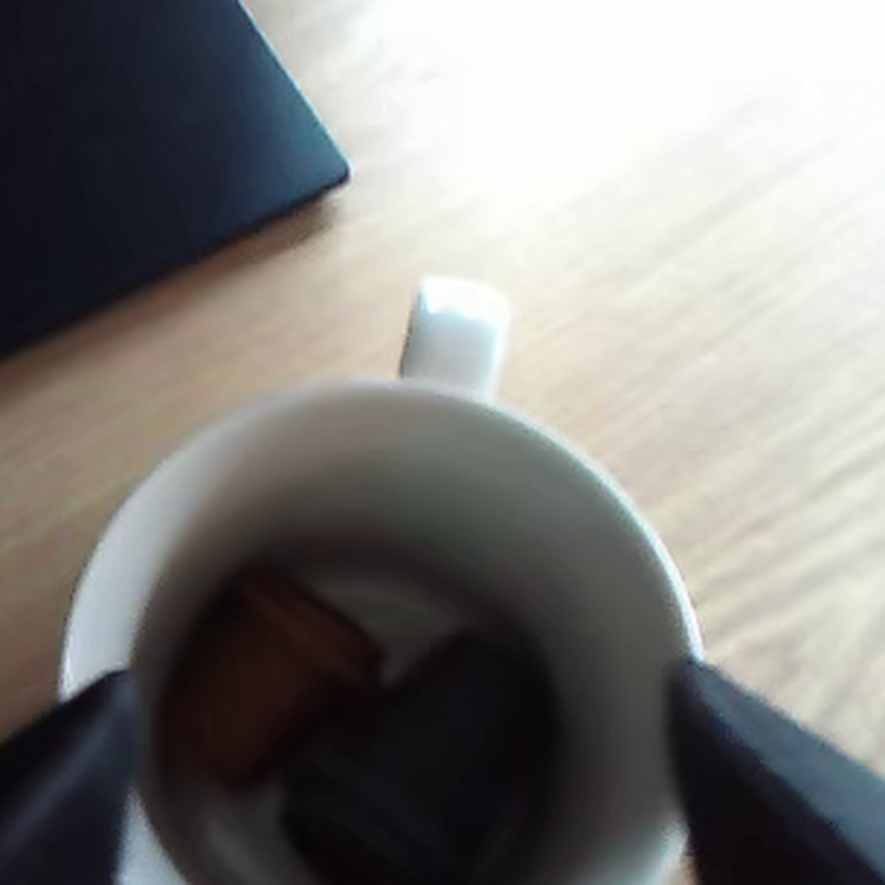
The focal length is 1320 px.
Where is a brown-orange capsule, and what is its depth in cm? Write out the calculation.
Pixel: (259, 665)
Edges: (204, 775), (324, 600)
Span in pixels = sqrt((324 - 204)^2 + (775 - 600)^2) = 212 px
Real span ≈ 3.7 cm
Depth = focal length * real span / span in pixels = 1320 * 3.7 / 212 = 23.0 cm
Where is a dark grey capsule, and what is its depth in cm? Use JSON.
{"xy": [419, 773], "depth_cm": 20.6}
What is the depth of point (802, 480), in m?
0.263
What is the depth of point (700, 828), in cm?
11.8
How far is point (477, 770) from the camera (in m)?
0.210
